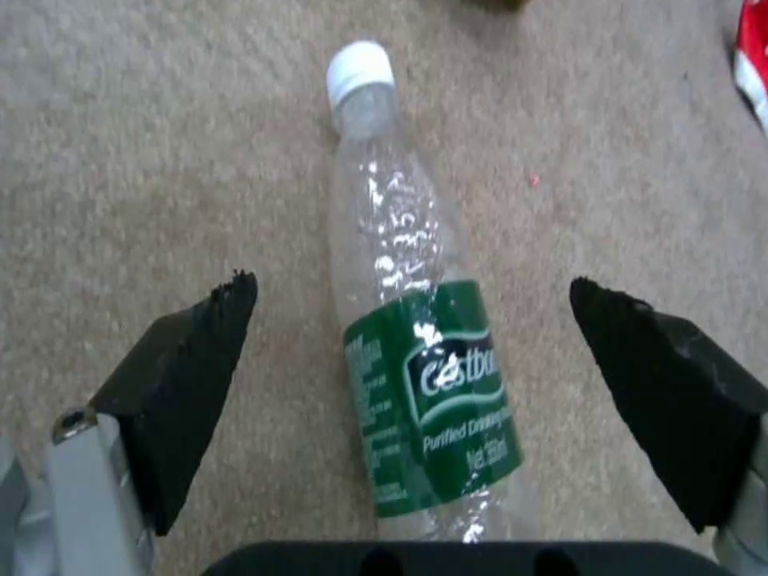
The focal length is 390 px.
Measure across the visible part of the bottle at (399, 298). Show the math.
Real span: about 5.9 cm
Edges: (337, 311), (477, 284)
Span in pixels = sqrt((477 - 337)^2 + (311 - 284)^2) = 143 px
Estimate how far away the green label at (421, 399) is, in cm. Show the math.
Real span: about 5.6 cm
Edges: (358, 415), (502, 379)
Span in pixels = sqrt((502 - 358)^2 + (415 - 379)^2) = 148 px
Distance from the camera = focal length * real span / span in pixels = 390 * 5.6 / 148 = 14.8 cm
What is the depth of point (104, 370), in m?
0.148
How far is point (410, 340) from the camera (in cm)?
14.4
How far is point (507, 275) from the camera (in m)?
0.239
